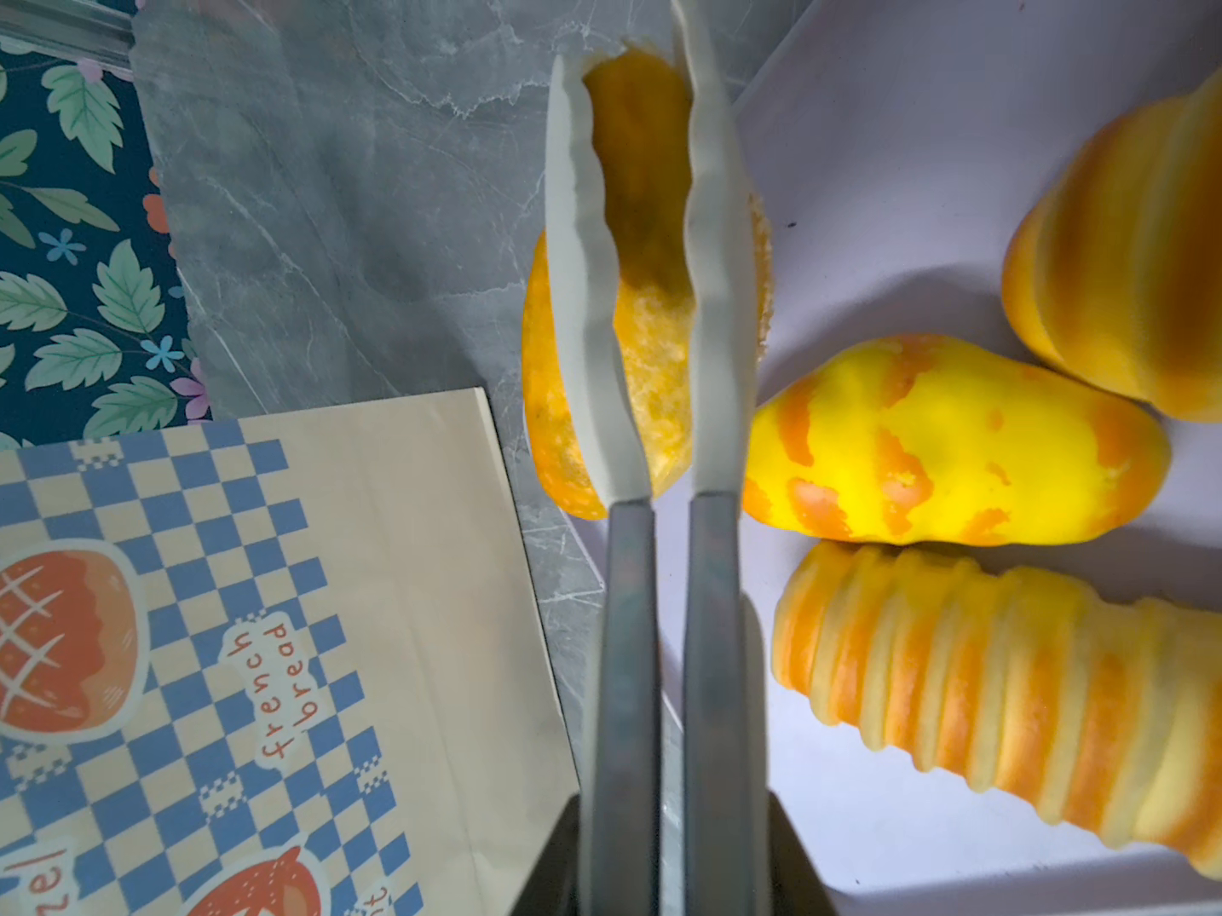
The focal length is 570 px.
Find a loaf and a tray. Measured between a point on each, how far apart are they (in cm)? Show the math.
Loaf: at (1144, 718), depth ≈ 13.9 cm
Tray: at (917, 115), depth ≈ 17.4 cm
Offset across the image ≈ 16.4 cm
Depth offset = 17.4 - 13.9 = 3.5 cm
Distance = √(offset across the image² + depth offset²) = √(16.4² + 3.5²) = 16.8 cm
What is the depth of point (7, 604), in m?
0.166
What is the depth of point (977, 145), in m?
0.167
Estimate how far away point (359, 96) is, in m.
0.326
